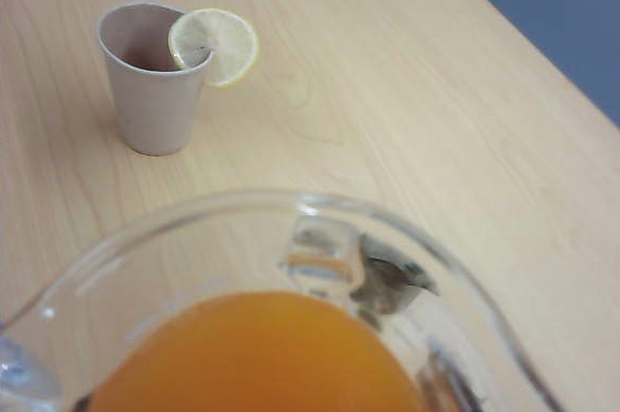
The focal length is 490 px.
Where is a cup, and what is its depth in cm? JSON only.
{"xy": [157, 94], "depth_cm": 33.0}
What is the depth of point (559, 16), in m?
0.647
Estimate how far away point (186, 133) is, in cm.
38.9
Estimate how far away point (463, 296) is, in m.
0.389
